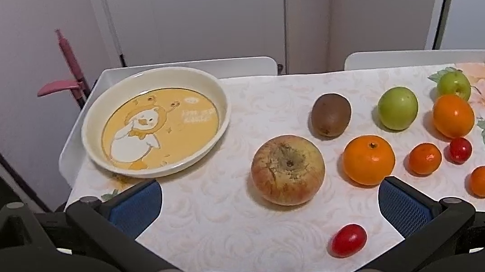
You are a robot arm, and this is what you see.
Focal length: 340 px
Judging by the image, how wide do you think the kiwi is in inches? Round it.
2 inches
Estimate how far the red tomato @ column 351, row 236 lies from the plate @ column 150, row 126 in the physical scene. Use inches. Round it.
11 inches
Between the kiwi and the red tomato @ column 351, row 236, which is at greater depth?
The kiwi
